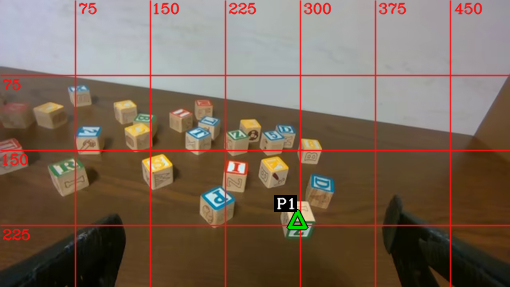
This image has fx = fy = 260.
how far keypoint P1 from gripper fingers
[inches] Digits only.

8.0

